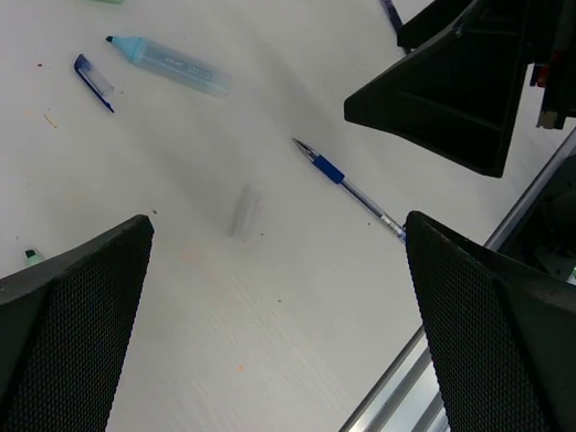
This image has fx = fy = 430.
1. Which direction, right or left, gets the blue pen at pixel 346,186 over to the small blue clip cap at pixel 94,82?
left
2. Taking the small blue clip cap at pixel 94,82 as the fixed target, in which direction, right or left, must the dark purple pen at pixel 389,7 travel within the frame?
left
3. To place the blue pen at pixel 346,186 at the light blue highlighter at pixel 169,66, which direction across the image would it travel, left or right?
left
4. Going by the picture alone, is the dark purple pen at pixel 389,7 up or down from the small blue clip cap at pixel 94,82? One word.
up
